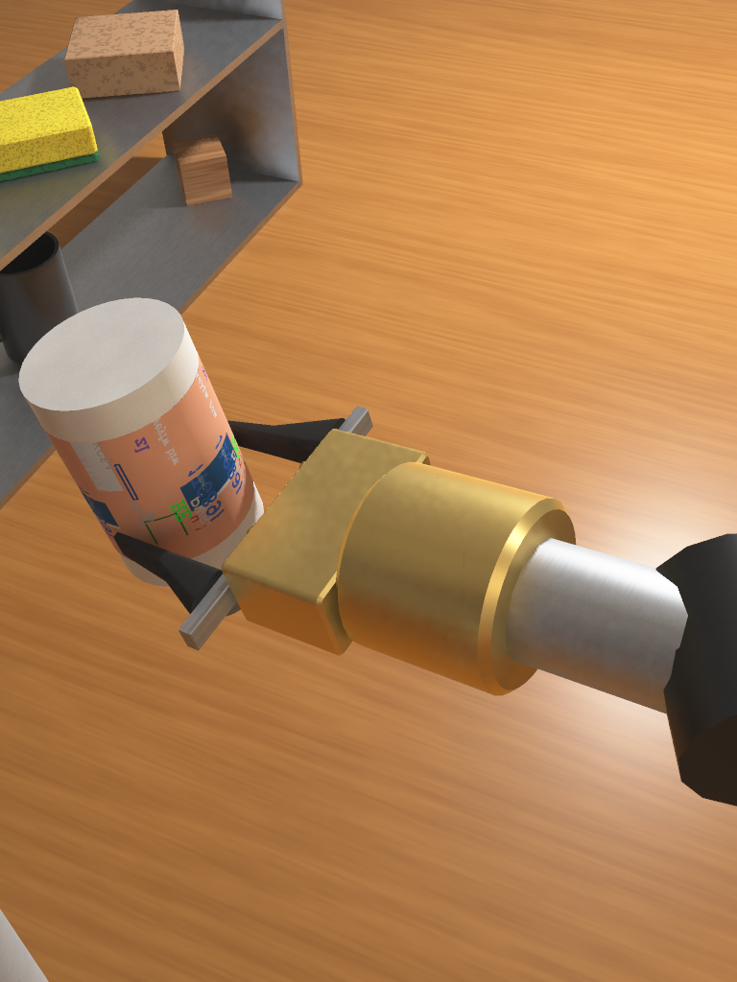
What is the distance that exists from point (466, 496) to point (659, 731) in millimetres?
357

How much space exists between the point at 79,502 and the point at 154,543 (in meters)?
0.407

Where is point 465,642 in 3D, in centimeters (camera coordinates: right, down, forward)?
(3.0, 4.6, 33.7)

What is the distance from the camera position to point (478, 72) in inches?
49.44

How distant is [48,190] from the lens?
31.14 inches

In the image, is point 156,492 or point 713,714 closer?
point 713,714

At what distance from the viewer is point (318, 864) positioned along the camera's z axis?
0.602m

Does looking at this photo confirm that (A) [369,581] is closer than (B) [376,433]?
Yes

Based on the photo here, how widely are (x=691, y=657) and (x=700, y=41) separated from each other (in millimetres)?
1167

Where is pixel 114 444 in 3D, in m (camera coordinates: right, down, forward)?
(-0.088, -0.016, 0.383)

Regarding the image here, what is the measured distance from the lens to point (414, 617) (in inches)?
13.60

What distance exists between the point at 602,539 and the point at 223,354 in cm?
35.5

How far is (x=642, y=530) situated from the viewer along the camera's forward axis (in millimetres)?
760

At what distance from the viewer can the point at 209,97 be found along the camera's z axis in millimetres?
1070

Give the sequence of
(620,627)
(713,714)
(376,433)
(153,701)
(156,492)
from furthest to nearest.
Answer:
1. (376,433)
2. (153,701)
3. (156,492)
4. (620,627)
5. (713,714)

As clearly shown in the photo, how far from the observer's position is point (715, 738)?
0.968 ft

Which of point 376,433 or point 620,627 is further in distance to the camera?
point 376,433

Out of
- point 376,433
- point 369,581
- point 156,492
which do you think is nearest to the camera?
point 369,581

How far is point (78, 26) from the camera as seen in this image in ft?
2.975

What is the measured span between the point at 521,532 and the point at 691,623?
0.057 meters

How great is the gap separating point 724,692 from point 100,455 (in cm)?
22.0

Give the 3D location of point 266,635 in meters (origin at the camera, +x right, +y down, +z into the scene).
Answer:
(-0.066, 0.093, 0.712)

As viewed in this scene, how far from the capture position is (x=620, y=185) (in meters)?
1.072
